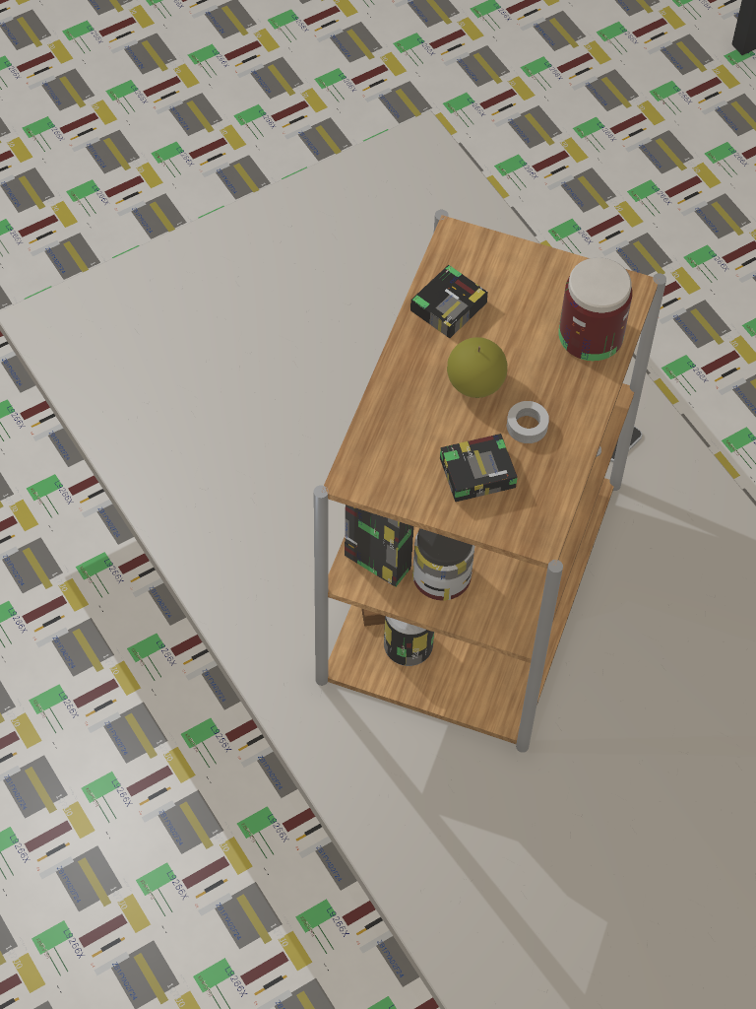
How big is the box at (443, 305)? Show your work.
Real span ≈ 8.5 cm
Edge pixels: (427, 322), (471, 280)
Span in pixels = sqrt((471 - 427)^2 + (322 - 280)^2) = 61 px
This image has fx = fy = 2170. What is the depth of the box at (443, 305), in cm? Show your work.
Distance = focal length * real span / span in pixels = 2170 * 8.5 / 61 = 302.4 cm
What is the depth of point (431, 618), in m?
2.974
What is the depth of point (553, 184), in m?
4.609
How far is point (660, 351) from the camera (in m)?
4.392
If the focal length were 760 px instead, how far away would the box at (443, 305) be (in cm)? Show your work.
Distance = focal length * real span / span in pixels = 760 * 8.5 / 61 = 105.9 cm
